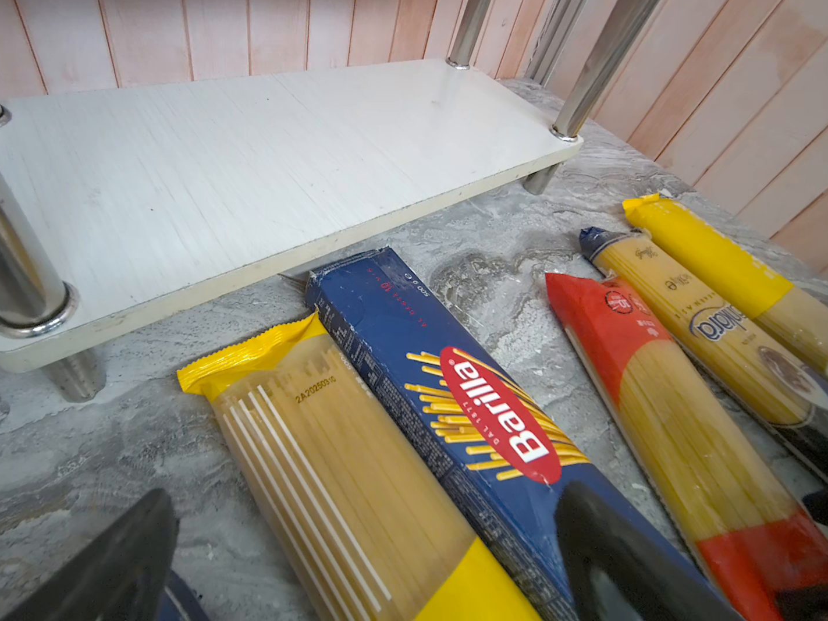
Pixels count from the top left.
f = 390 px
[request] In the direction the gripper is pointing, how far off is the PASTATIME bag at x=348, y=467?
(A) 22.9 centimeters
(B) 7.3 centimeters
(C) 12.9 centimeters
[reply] (B) 7.3 centimeters
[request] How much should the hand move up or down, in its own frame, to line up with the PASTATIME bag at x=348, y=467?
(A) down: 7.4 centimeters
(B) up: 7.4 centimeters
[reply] (A) down: 7.4 centimeters
